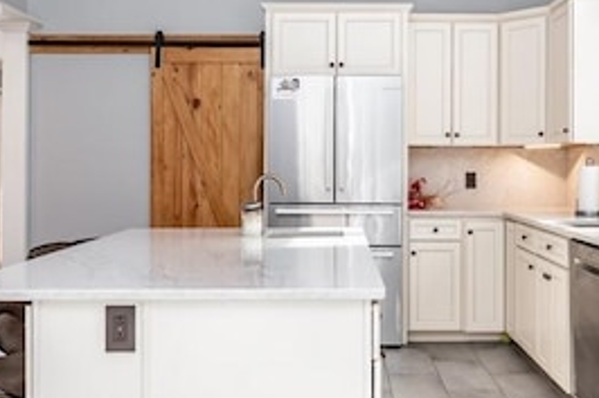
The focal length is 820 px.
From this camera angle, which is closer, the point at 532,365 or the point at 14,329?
the point at 14,329

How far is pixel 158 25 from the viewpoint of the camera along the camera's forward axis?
20.7 ft

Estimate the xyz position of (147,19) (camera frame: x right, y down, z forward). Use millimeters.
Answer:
(-1121, -1358, 6312)

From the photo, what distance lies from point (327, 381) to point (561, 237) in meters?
2.24

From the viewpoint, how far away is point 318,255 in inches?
112

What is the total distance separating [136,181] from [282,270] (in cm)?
410

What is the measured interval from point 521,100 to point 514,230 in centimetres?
94

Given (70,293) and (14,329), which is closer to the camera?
(70,293)

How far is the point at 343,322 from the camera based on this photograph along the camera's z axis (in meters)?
2.14

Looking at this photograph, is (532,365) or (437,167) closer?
(532,365)

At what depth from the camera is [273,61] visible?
18.2 feet

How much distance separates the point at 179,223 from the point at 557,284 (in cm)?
314

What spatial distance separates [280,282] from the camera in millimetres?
2187

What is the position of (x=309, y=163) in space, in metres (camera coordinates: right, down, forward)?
(0.08, -0.24, 5.47)

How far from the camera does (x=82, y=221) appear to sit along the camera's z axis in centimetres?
640

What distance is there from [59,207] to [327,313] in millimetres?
4656

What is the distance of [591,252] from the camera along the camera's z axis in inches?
137

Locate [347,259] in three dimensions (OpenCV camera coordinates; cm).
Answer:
(16, 20, 268)

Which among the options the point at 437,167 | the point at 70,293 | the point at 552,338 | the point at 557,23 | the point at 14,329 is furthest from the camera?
the point at 437,167

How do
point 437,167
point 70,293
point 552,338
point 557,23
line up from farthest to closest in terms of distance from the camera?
point 437,167 → point 557,23 → point 552,338 → point 70,293

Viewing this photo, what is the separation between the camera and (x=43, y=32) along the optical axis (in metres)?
6.37

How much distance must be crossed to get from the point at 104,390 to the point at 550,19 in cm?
409

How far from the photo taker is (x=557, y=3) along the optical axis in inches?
198
